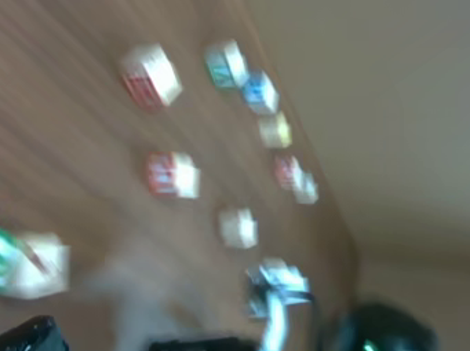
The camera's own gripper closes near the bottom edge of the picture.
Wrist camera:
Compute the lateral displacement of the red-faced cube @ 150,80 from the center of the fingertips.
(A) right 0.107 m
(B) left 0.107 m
B
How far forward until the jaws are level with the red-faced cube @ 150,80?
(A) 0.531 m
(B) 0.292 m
B
